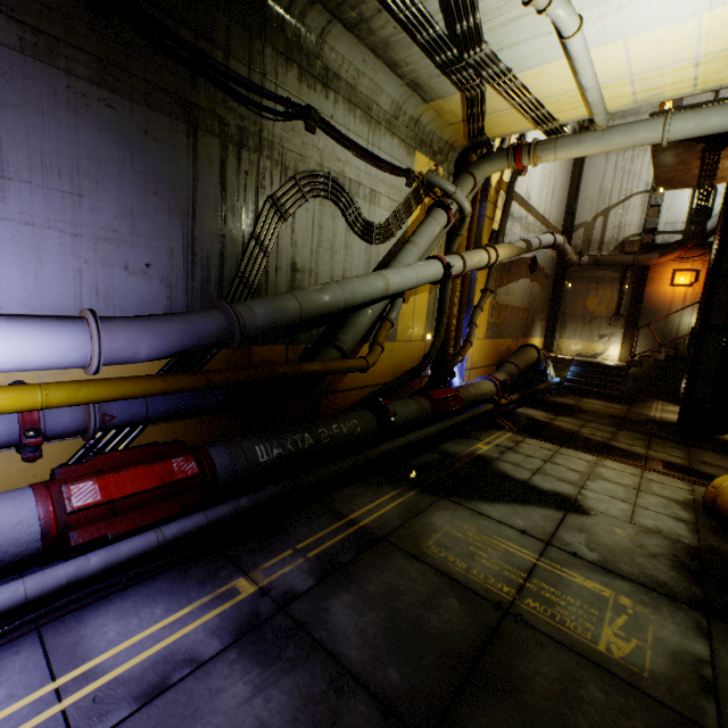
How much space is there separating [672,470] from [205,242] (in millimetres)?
9745

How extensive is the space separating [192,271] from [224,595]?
4.02 m

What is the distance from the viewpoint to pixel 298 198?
615 centimetres

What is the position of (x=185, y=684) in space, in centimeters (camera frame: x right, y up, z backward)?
(-127, -228, -260)

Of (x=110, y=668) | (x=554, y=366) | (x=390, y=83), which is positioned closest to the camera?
(x=110, y=668)

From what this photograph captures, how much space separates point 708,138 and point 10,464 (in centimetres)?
1644

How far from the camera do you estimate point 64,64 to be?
3.78 meters

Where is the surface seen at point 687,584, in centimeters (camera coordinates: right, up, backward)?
(365, -248, -411)

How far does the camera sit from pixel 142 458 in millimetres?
4195

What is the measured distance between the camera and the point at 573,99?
7207mm

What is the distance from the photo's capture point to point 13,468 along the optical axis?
4.01 m

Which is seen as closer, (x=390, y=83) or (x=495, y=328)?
(x=390, y=83)

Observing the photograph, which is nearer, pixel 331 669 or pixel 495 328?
pixel 331 669

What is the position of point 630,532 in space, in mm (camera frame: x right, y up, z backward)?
(3696, -2340, -5043)

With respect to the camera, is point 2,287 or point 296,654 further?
point 2,287

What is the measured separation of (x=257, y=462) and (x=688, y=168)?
16108mm

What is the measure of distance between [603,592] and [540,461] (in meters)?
3.66

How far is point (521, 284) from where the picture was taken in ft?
50.8

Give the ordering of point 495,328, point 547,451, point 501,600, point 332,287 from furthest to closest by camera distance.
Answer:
1. point 495,328
2. point 547,451
3. point 332,287
4. point 501,600

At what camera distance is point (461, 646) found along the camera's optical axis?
308cm

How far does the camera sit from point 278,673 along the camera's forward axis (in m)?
2.72

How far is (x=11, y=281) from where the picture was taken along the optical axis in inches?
148

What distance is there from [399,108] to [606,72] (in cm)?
375
